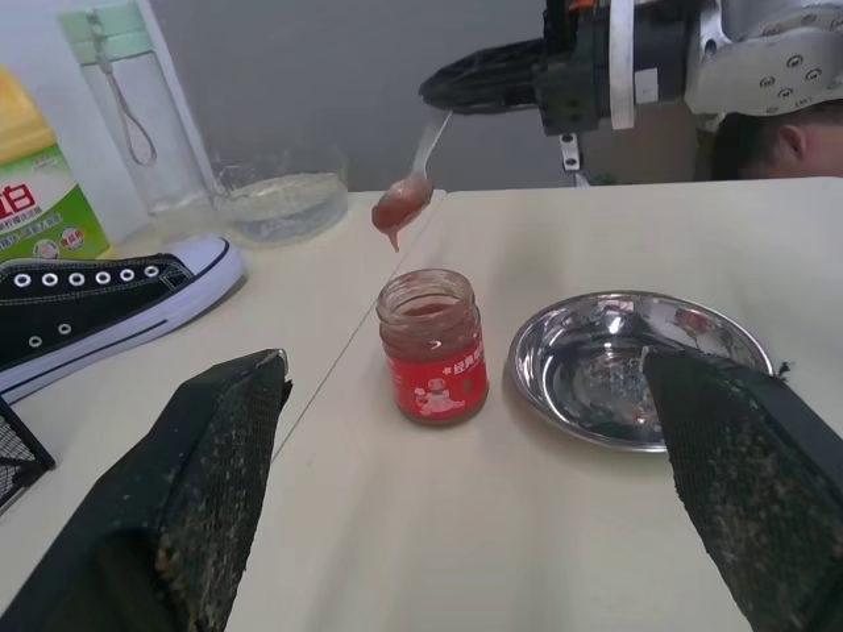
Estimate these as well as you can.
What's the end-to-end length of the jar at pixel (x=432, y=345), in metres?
0.085 metres
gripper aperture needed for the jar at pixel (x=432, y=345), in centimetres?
5.1 centimetres
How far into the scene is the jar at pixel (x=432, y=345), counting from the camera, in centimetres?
25.9 centimetres
